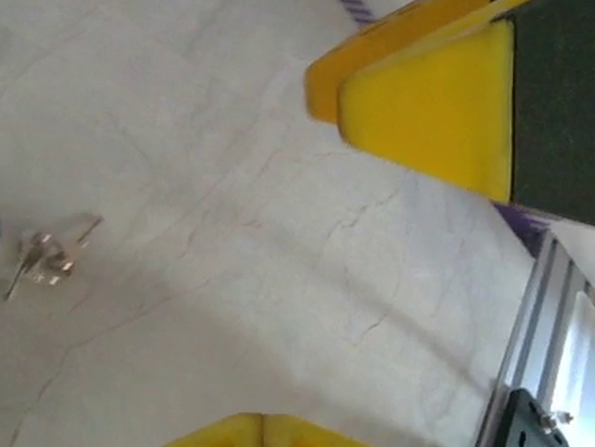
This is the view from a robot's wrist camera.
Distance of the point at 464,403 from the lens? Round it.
Approximately 0.46 m
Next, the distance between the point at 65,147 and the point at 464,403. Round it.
Approximately 0.33 m
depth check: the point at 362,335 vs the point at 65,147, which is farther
The point at 362,335
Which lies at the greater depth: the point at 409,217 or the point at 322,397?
The point at 409,217
